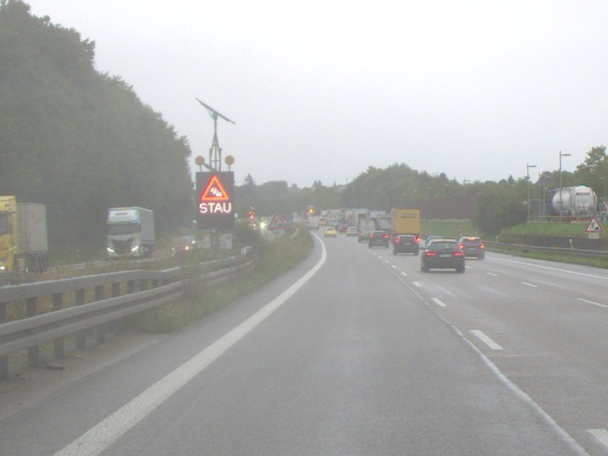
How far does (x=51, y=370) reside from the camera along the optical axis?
900 inches

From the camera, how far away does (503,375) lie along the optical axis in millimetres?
22275

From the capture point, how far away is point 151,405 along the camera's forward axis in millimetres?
18400

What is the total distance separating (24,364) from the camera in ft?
70.2

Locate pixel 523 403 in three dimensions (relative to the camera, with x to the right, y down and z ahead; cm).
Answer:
(206, 164, 1875)

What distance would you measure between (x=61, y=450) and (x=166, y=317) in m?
18.1

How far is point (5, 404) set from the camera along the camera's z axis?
61.0ft

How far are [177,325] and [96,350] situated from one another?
5.47 metres

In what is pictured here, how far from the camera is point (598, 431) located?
1609 cm

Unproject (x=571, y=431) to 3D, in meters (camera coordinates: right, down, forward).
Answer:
(2.15, 1.63, 16.10)

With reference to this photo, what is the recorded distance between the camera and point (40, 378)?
72.0 ft

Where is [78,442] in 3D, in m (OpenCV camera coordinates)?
(-1.68, 1.59, 15.00)

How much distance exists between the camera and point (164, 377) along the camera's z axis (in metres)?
22.1

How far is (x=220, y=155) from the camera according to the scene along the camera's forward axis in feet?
237
